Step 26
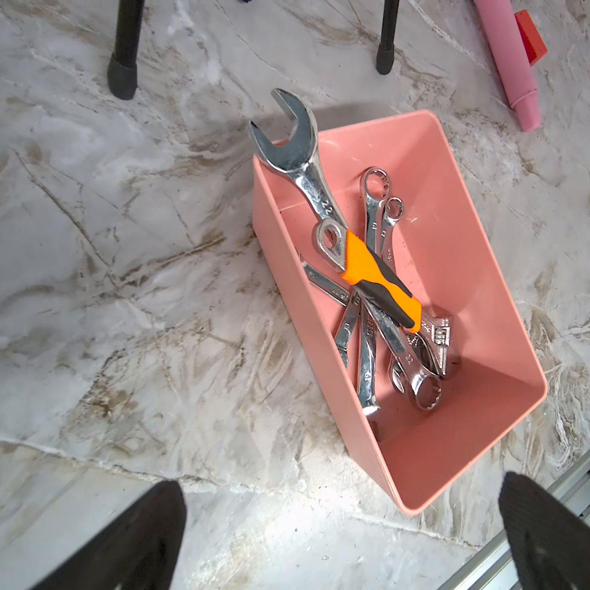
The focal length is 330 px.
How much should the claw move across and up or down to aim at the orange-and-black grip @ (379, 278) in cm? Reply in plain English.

2.4 cm to the right and 0.4 cm up to line up with the orange-and-black grip @ (379, 278).

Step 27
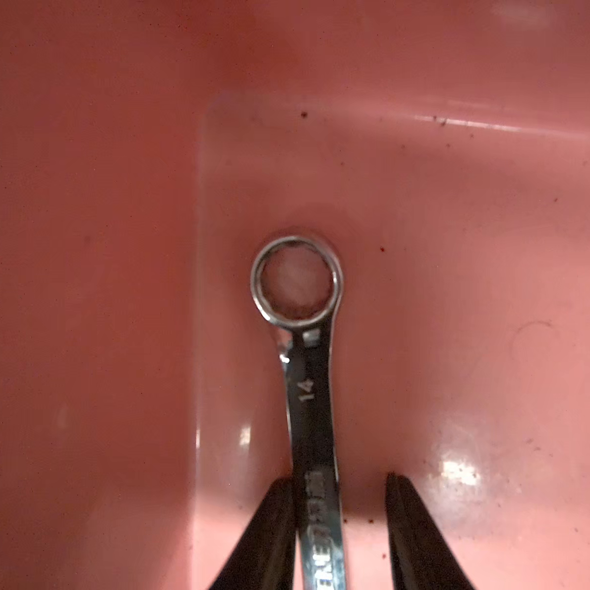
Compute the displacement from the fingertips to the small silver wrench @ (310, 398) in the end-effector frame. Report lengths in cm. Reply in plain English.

About 0.8 cm to the left, 3.1 cm up and 0.2 cm forward.

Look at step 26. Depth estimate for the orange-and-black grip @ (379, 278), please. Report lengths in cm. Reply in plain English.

It's about 22.0 cm away.

